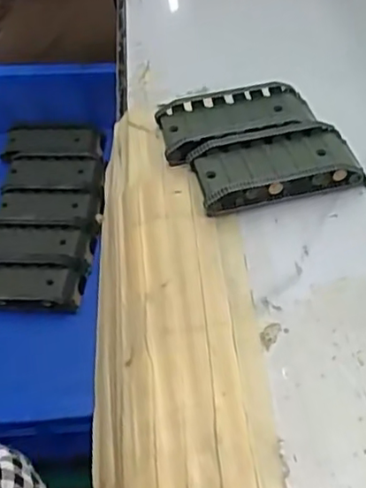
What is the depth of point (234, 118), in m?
0.365
